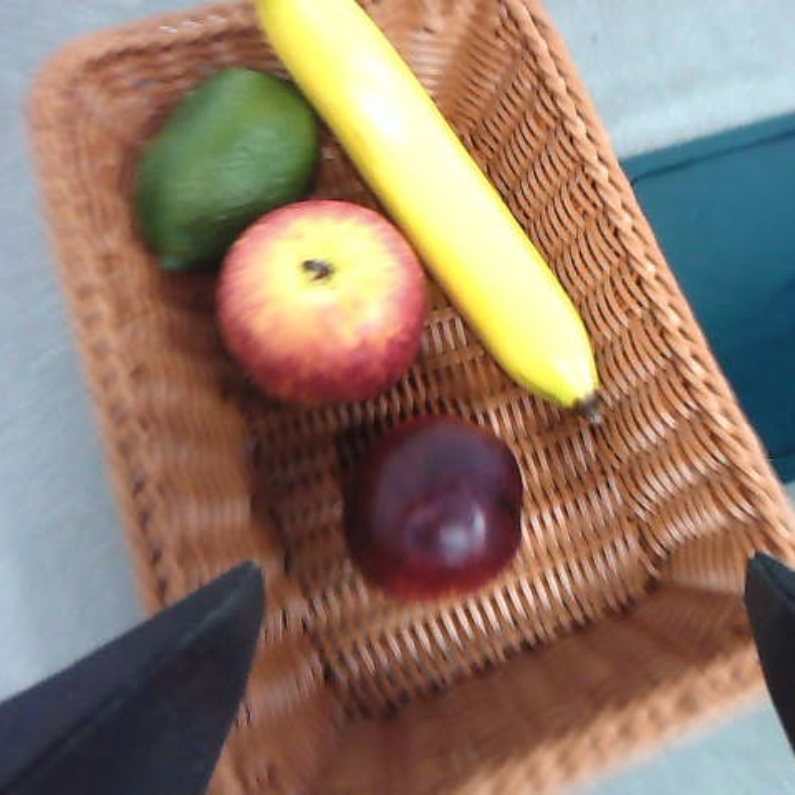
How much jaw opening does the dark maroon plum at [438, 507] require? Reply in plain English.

2.3 in

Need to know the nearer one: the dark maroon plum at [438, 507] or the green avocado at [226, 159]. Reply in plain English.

Closer: the dark maroon plum

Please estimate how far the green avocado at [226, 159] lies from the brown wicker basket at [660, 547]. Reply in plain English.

Approximately 8.4 in.

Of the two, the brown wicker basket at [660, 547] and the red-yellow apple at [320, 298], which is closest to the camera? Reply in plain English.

The red-yellow apple is nearer the lens.

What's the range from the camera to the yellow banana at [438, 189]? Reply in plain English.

Looks like 11.1 in.

